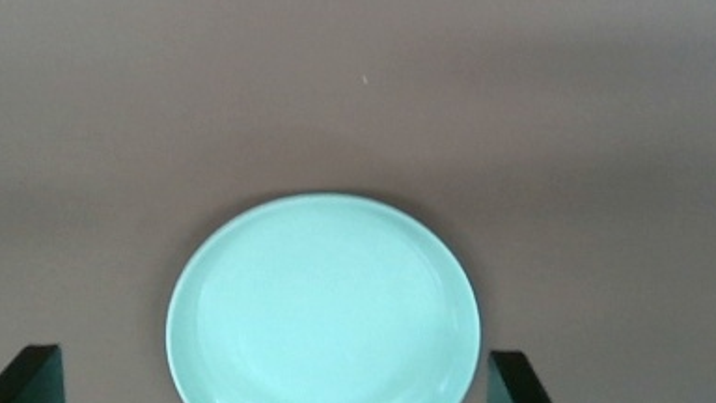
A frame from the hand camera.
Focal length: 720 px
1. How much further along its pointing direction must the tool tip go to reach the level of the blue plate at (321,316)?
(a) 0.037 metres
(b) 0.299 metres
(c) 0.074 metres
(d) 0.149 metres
b
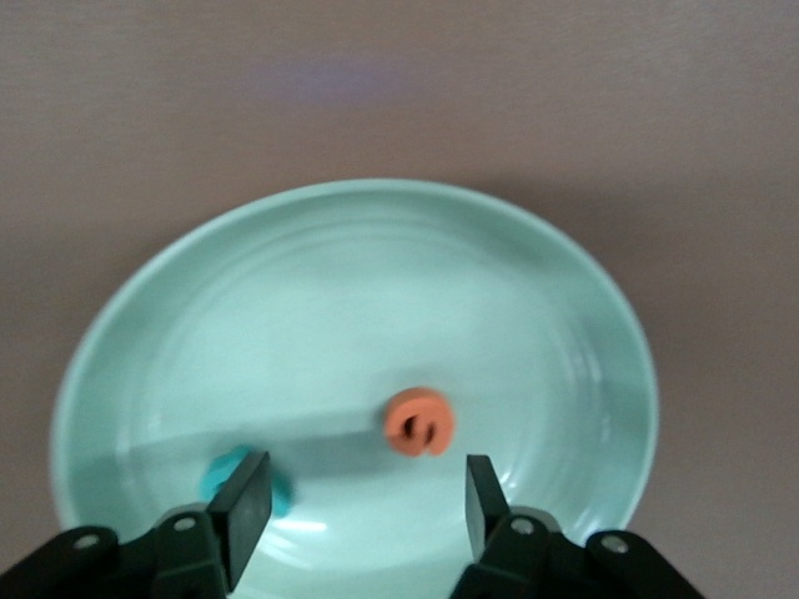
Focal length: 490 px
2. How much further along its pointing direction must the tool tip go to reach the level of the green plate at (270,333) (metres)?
0.006 metres
